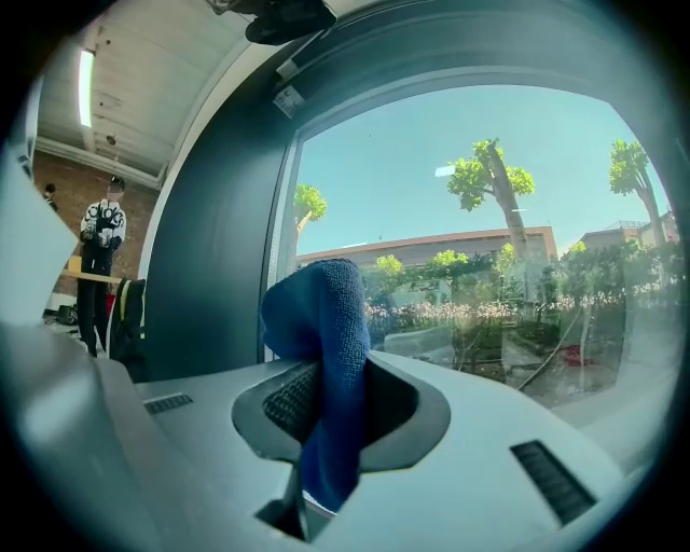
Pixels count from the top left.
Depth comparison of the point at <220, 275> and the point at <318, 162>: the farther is the point at <318, 162>.
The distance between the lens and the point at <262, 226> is 18 cm.
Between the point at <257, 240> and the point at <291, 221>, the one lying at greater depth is the point at <291, 221>.
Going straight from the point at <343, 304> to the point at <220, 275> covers 14 cm.
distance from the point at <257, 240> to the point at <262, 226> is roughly 2 cm
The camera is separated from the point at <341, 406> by 8 cm.
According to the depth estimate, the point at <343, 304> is 9 cm from the camera.
